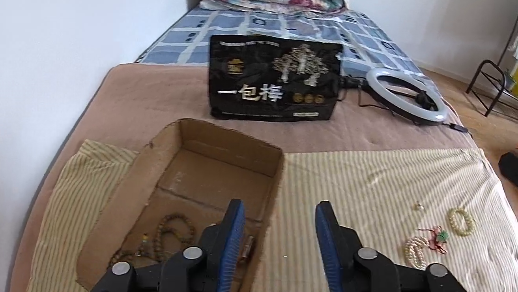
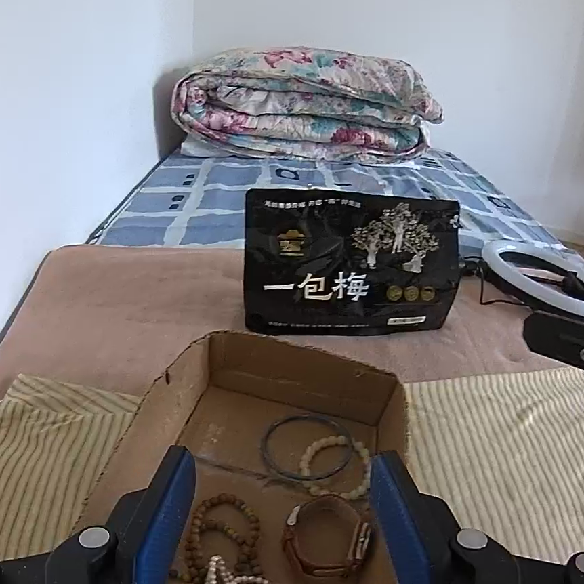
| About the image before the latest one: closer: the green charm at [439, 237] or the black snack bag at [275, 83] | green charm |
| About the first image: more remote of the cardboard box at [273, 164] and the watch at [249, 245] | cardboard box |
